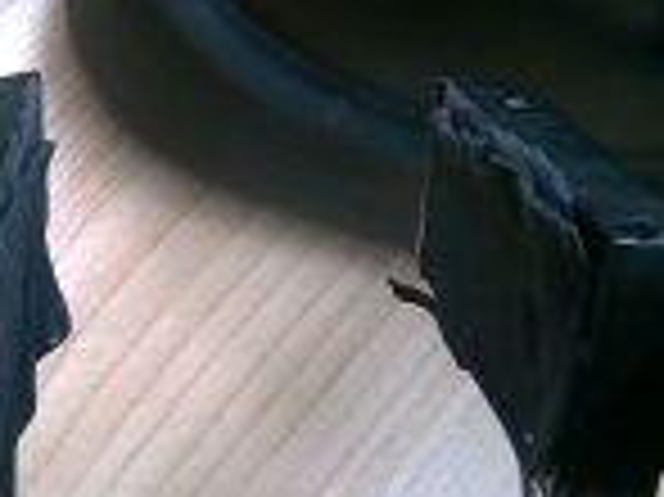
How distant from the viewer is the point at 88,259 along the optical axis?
0.587 feet

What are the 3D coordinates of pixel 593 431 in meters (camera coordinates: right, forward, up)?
(0.020, 0.085, -0.014)

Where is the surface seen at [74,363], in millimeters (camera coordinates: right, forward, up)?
(-46, 173, -21)

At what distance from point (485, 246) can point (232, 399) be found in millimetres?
98

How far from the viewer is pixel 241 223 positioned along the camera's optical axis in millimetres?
196

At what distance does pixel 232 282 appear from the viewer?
0.630ft

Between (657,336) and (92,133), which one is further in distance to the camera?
(92,133)

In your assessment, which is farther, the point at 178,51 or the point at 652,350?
the point at 178,51

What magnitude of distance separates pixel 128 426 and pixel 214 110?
0.060 m

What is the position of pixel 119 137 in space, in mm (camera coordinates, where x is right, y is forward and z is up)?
(-42, 189, 22)

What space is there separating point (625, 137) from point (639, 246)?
0.326 feet

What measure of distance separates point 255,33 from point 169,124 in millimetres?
29

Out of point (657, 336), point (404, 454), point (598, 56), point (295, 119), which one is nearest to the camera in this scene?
point (657, 336)

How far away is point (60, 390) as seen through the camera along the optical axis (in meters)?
0.170

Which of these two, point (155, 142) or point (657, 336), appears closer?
point (657, 336)

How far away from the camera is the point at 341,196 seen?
19.7cm

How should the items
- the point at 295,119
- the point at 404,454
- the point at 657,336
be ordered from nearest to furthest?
1. the point at 657,336
2. the point at 295,119
3. the point at 404,454

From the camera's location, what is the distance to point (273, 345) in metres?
0.192

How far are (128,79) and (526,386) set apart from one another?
121 mm

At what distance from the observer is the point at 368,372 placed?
0.201 meters

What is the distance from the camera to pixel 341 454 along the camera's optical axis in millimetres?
194

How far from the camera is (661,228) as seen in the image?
8.0 cm

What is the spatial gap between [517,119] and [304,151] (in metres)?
0.090
